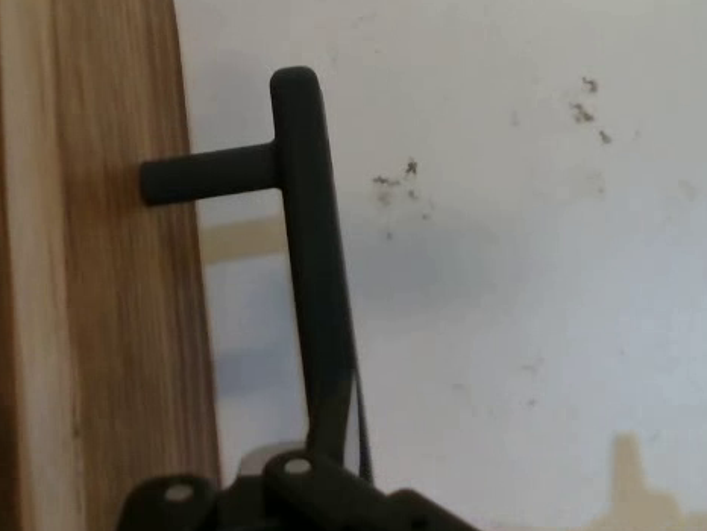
Report the depth value at the spot at pixel (69, 43).
(A) 24.2 cm
(B) 36.7 cm
(C) 55.7 cm
(D) 84.5 cm
A
Find the real distance, not the image one, between the spot at pixel (69, 43) and the spot at pixel (210, 114).
(A) 10.8 cm
(B) 7.4 cm
A
The spot at pixel (653, 512) closer than 17 cm to the lens?
(A) Yes
(B) No
B
